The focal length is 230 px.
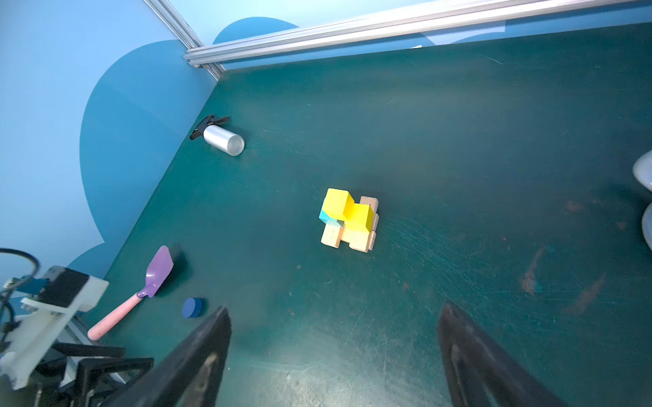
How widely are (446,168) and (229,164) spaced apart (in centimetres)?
46.1

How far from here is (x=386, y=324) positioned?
299mm

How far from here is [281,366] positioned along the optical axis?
32.5cm

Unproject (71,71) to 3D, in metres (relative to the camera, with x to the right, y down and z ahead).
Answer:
(-0.550, -0.229, 0.490)

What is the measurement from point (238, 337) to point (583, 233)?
1.575ft

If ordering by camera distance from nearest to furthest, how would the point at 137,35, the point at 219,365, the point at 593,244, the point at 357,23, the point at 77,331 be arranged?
the point at 219,365 < the point at 593,244 < the point at 357,23 < the point at 77,331 < the point at 137,35

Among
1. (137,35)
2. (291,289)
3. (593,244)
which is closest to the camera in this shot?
(593,244)

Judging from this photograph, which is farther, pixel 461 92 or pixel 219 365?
pixel 461 92

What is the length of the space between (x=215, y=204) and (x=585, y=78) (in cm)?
67.7

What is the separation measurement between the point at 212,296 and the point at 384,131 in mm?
420

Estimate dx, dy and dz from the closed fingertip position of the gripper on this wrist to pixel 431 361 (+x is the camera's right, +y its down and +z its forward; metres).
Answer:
(0.121, 0.141, 0.173)

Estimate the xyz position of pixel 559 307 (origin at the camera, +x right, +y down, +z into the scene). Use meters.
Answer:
(0.248, 0.124, 0.247)

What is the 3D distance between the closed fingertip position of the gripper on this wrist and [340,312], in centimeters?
25.9

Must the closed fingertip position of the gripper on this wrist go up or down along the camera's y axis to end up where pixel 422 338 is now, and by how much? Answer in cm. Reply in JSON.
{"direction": "down", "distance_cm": 12.4}

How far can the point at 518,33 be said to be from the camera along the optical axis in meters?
0.403

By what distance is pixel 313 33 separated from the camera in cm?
49.1

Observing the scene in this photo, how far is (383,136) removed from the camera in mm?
421

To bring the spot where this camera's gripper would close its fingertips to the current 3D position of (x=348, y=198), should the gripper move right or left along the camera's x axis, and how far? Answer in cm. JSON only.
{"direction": "right", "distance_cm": 2.7}

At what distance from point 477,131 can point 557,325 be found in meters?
0.249

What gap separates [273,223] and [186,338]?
35.9cm

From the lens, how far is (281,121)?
543 millimetres

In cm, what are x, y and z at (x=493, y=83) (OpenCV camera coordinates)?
(27.8, -16.1, 38.6)

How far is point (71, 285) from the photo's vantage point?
0.764 feet

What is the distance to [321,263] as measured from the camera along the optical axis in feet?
1.197

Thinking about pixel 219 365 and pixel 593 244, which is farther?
pixel 593 244

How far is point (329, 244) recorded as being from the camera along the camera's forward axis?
1.129 feet

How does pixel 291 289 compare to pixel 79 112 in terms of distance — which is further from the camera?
pixel 79 112
